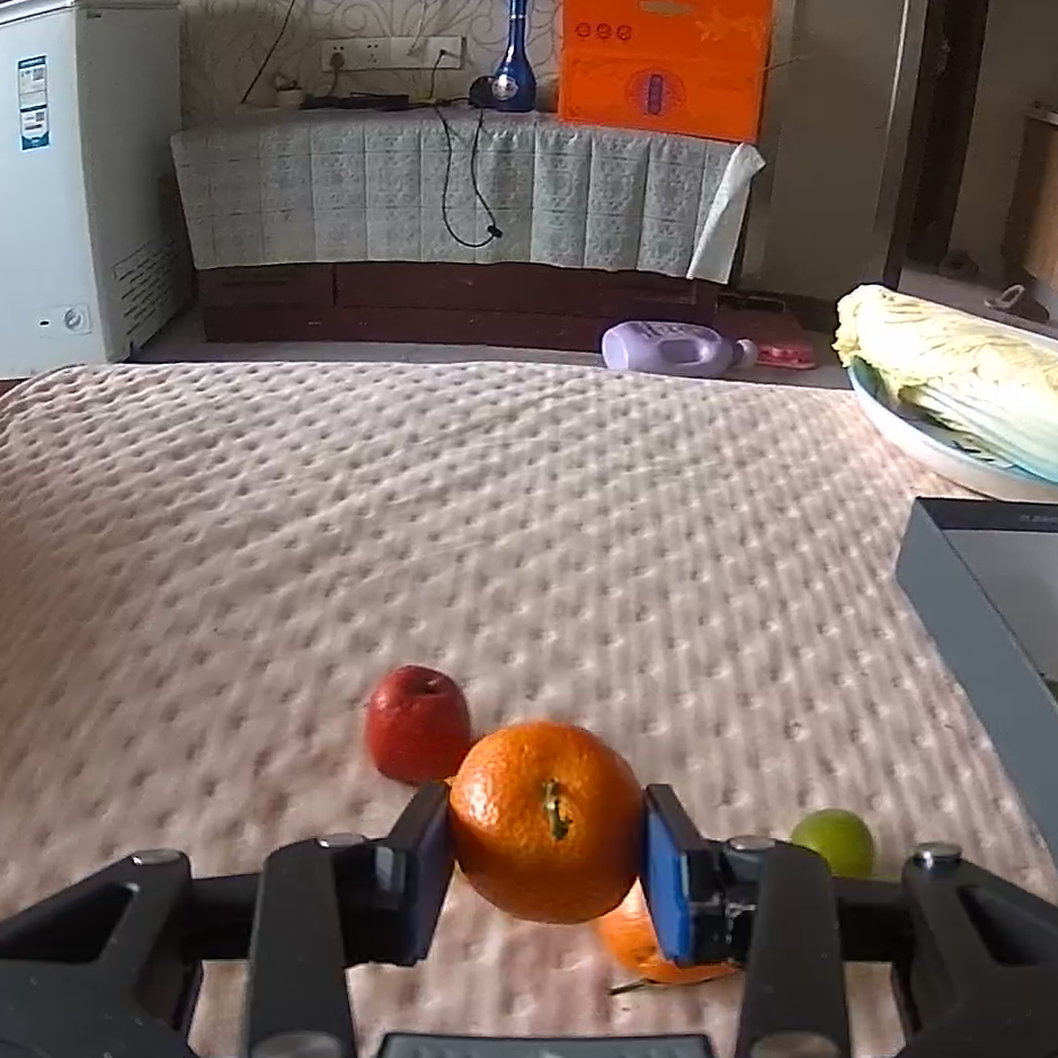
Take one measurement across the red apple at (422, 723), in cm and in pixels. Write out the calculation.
Real span ≈ 3.3 cm
Endpoints: (364, 738), (469, 712)
Span in the image = √((469 - 364)² + (738 - 712)²) = 108 px
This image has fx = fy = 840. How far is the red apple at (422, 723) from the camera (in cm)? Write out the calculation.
Distance from the camera = focal length · real span / span in the image = 840 · 3.3 / 108 = 25.7 cm
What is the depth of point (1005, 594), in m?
0.35
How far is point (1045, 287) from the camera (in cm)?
276.1
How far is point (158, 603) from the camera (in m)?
0.32
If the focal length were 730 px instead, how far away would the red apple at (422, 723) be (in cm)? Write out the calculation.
Distance from the camera = focal length · real span / span in the image = 730 · 3.3 / 108 = 22.3 cm
